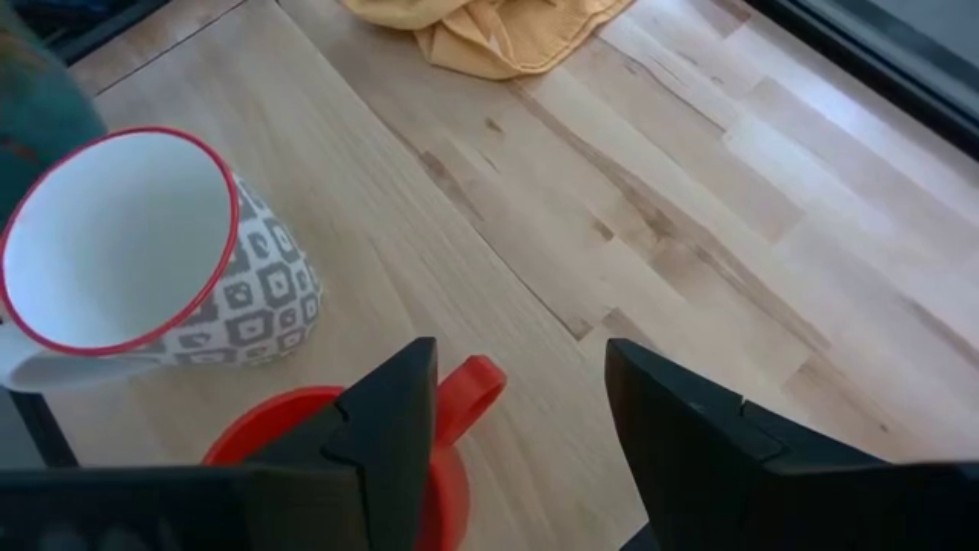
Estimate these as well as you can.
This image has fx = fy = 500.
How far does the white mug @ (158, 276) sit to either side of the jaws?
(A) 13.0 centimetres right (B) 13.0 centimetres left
(B) 13.0 centimetres left

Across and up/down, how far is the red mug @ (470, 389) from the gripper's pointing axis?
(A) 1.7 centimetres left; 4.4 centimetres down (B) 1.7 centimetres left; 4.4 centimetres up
(A) 1.7 centimetres left; 4.4 centimetres down

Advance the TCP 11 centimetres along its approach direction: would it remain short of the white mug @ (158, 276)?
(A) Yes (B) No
(B) No

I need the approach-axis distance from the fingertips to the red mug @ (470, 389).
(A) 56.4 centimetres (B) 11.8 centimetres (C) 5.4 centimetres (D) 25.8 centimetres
(C) 5.4 centimetres

